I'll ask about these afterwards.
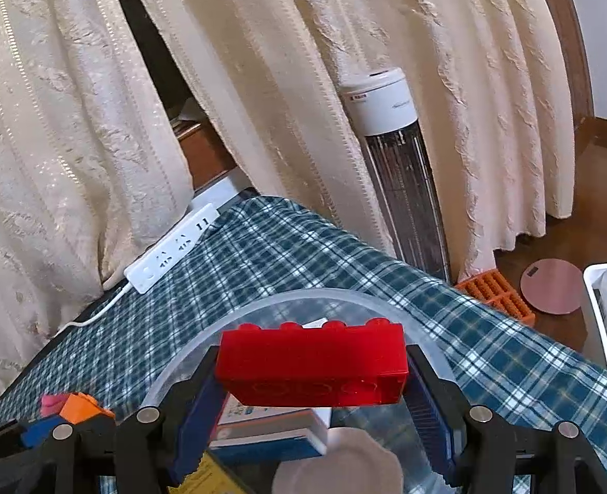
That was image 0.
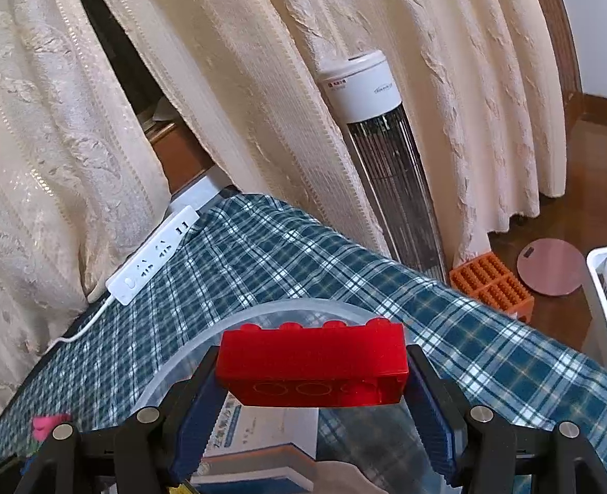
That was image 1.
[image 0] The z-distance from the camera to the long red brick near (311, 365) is 95 mm.
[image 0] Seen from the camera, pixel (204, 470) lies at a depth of 143 mm.
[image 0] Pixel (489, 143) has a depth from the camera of 792 mm.
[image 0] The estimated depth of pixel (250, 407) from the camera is 164 mm.
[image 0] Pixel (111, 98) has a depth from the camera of 349 mm.
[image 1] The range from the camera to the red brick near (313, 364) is 95 mm.
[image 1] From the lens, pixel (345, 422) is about 160 mm away.
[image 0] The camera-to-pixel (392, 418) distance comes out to 161 mm.
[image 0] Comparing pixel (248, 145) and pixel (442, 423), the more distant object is pixel (248, 145).
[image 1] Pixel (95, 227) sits 482 mm from the camera.
